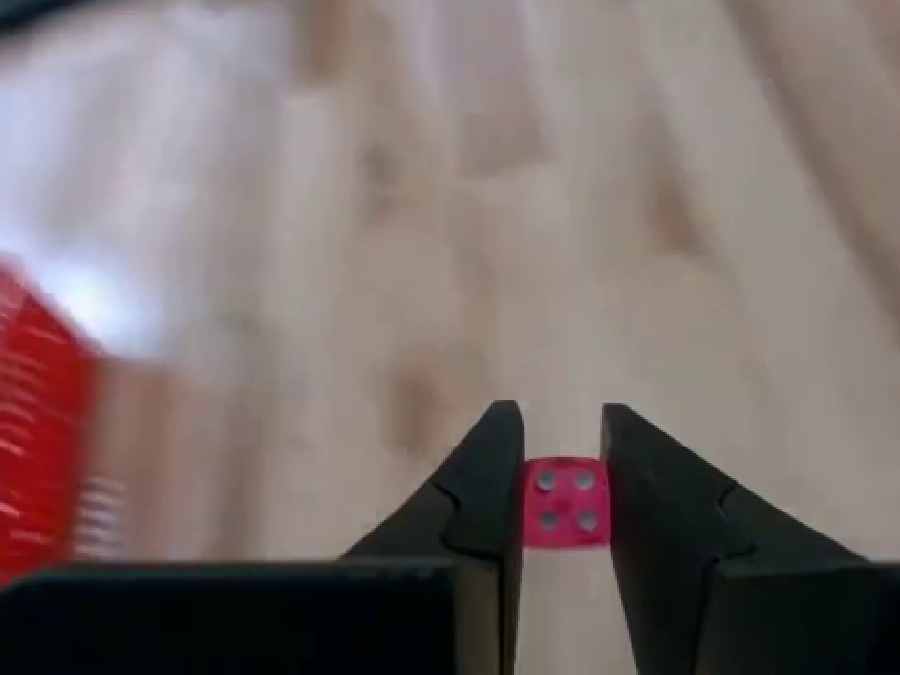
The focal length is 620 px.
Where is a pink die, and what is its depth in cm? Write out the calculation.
Location: (560, 503)
Edge pixels: (567, 457), (567, 549)
Size in pixels = 549 - 457 = 92 px
True size ≈ 1.4 cm
Depth = focal length * true size / size in pixels = 620 * 1.4 / 92 = 9.4 cm
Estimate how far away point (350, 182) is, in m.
0.295
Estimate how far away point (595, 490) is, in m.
0.096
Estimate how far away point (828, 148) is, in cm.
22.7
